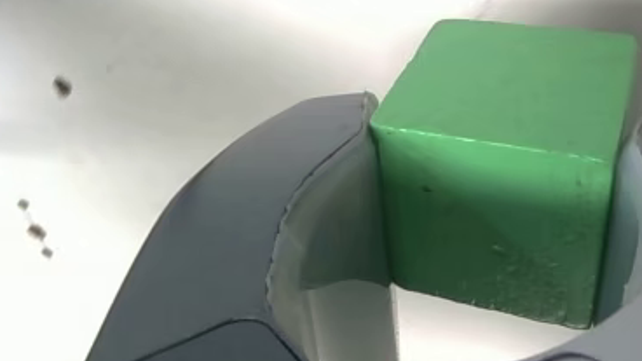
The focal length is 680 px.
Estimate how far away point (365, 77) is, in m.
0.271
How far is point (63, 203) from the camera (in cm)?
37.3
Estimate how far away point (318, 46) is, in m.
0.269
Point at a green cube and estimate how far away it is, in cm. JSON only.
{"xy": [506, 166], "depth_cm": 10.3}
